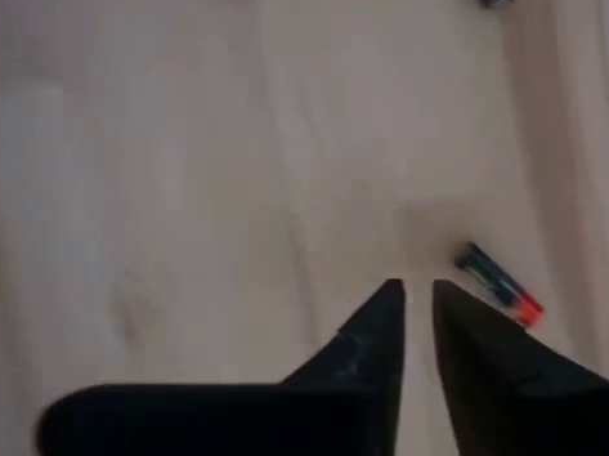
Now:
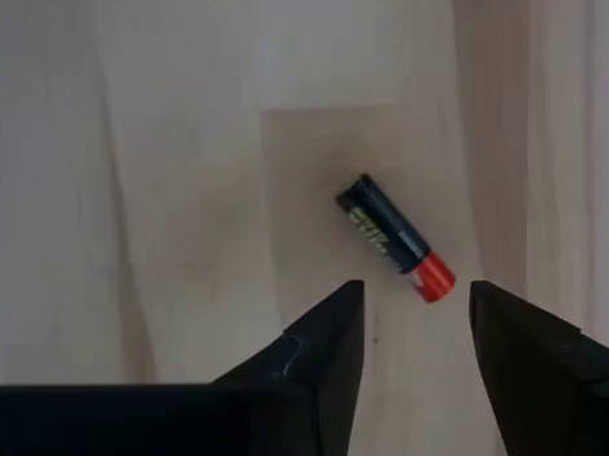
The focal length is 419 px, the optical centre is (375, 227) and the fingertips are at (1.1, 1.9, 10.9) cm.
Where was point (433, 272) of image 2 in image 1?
[528, 306]
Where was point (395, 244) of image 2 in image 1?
[500, 289]
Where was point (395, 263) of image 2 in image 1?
[501, 302]
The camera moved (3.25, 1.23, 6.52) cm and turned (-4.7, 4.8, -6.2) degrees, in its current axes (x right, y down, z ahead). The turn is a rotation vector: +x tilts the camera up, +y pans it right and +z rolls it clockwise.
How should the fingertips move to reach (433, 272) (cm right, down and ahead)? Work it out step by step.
Same point in image 1: (528, 306)
Lens distortion: small
With the camera's turn undone = (528, 306) rotated by (4.7, -4.8, 6.2) degrees = (480, 283)
Parallax in x = 480 − 433 = 47 px
Pixels from centre = 480 − 375 = 105 px
Depth = (focal length × move right − pixels from centre × move ahead) / parallax = (419 × 3.25 − 105 × 6.52) / 47 = (1361.75 − 684.6) / 47 = 677.15 / 47 = 14.4 cm
Right of the camera = (x − centre x) × depth / focal length = (433 − 375) × 14.4 / 419 = 2.0 cm
Down from the camera = (y − centre y) × depth / focal length = (272 − 227) × 14.4 / 419 = 1.5 cm
Offset = (right, down, depth) − fingertips = (2.0, 1.5, 14.4) − (1.1, 1.9, 10.9) = (0.9, -0.4, 3.5) cm
Would closing now pinch that exact spot? no
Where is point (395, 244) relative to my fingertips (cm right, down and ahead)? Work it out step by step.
Same point in image 1: (500, 289)
Lens distortion: small
With the camera's turn undone = (500, 289) rotated by (4.7, -4.8, 6.2) degrees = (456, 264)
Parallax in x = 456 − 395 = 61 px
Pixels from centre = 456 − 375 = 81 px
Depth = (focal length × move right − pixels from centre × move ahead) / parallax = (419 × 3.25 − 81 × 6.52) / 61 = (1361.75 − 528.12) / 61 = 833.63 / 61 = 13.7 cm
Right of the camera = (x − centre x) × depth / focal length = (395 − 375) × 13.7 / 419 = 0.7 cm
Down from the camera = (y − centre y) × depth / focal length = (244 − 227) × 13.7 / 419 = 0.6 cm
Offset = (right, down, depth) − fingertips = (0.7, 0.6, 13.7) − (1.1, 1.9, 10.9) = (-0.4, -1.3, 2.8) cm
Would closing now pinch that exact spot? no
